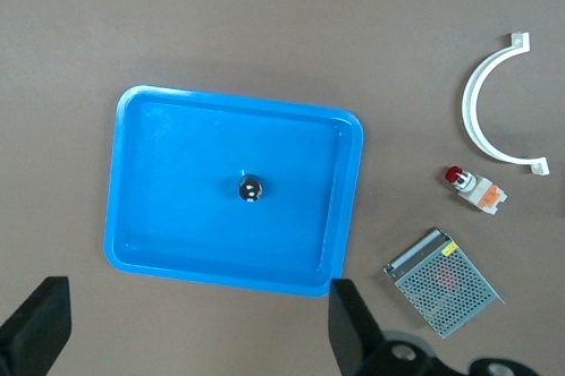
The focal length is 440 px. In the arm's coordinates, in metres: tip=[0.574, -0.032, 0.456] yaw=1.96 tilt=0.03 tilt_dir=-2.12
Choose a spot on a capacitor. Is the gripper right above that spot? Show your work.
Capacitor: pixel (250, 189)
Spot straight below the gripper: (225, 159)
Offset right in the picture: about 0.033 m
Offset up in the picture: about -0.035 m
Picture right, in the arm's axes = (cos(yaw), sin(yaw)) = (cos(1.96), sin(1.96)) = (-0.379, 0.925)
Picture up, in the arm's axes = (-sin(yaw), cos(yaw)) = (-0.925, -0.379)
Move = offset right * picture right + offset up * picture up = 0.033 * (-0.379, 0.925) + (-0.035) * (-0.925, -0.379) = (0.020, 0.044) m
New position = tip + move = (0.574, -0.032) + (0.020, 0.044) = (0.594, 0.012) m
Length of the move = sqrt(0.020^2 + 0.044^2) = 0.048 m
Lined up (within 0.02 m)? 0.048 >= 0.02, so no
